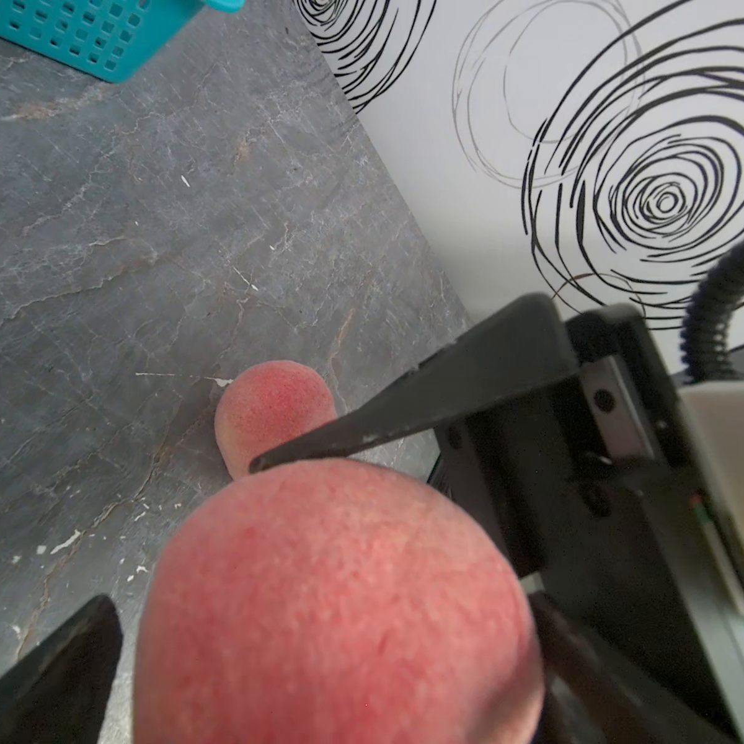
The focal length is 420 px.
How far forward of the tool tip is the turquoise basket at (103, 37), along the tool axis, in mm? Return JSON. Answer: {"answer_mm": 255}
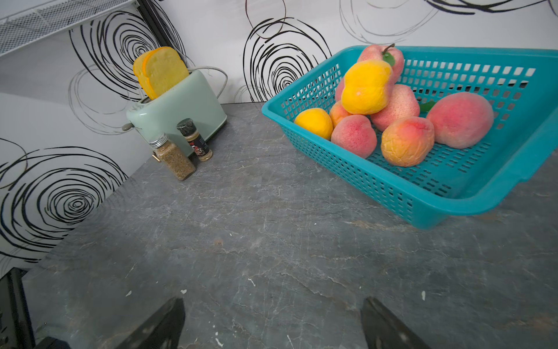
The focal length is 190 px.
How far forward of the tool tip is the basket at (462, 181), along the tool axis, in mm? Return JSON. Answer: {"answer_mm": 176}
